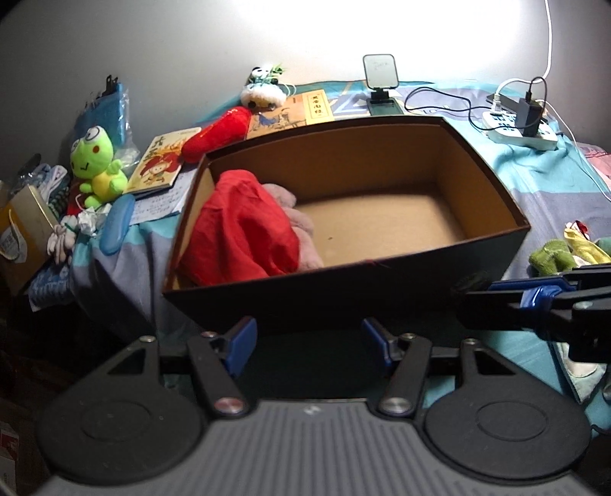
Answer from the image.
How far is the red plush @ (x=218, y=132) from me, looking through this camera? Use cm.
Roughly 51.0 cm from the viewpoint.
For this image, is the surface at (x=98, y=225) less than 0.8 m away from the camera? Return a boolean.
True
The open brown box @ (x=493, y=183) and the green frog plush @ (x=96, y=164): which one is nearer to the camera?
That's the open brown box.
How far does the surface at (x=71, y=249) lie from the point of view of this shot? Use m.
The surface at (x=71, y=249) sits about 0.444 m away.
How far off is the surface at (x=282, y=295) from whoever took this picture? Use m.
It's 0.218 m away.
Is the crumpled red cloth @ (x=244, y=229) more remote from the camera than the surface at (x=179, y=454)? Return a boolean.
True
